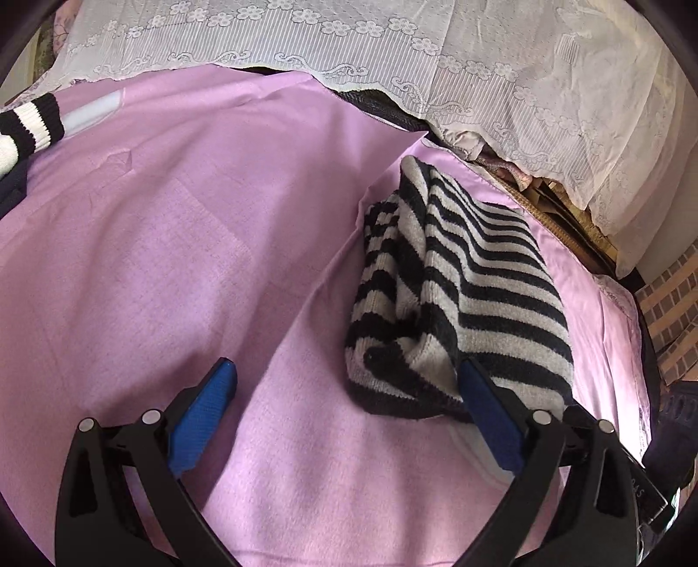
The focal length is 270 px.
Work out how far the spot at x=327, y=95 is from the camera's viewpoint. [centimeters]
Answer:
35.9cm.
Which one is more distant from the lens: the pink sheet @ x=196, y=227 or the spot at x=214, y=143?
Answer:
The spot at x=214, y=143.
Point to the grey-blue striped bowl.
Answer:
Not in view.
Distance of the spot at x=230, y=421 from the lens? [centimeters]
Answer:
9.2cm.
